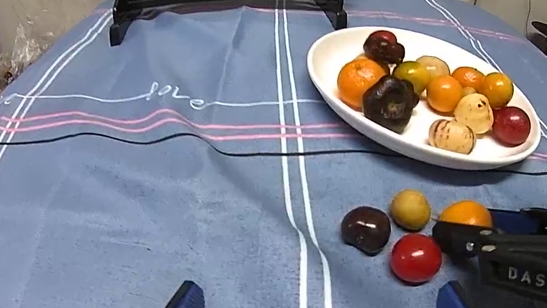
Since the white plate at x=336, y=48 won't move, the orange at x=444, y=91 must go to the left in the image to meet it.
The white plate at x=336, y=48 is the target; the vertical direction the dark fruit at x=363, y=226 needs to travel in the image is up.
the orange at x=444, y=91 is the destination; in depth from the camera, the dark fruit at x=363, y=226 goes farther
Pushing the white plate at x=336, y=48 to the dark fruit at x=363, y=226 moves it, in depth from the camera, closer
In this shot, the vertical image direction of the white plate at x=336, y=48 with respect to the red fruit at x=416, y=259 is up.
